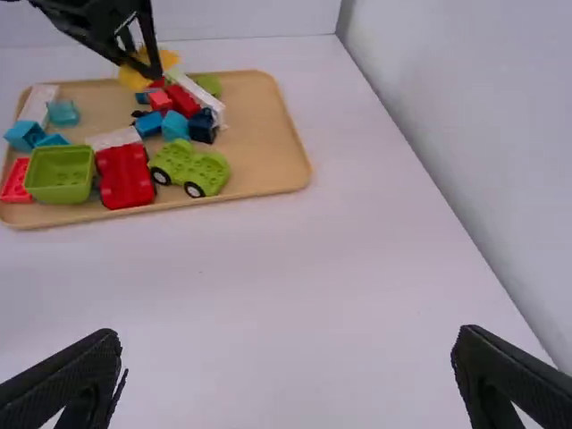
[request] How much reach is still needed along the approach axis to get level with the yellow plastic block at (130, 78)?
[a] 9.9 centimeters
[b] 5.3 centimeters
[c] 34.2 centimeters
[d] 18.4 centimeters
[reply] c
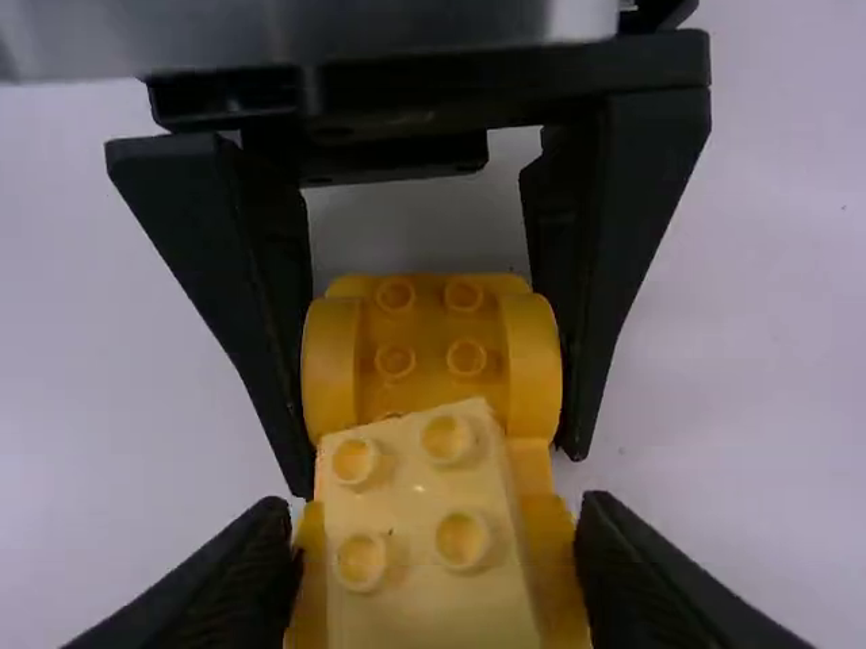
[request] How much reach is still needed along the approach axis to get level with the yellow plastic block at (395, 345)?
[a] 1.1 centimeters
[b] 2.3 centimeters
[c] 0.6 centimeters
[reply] b
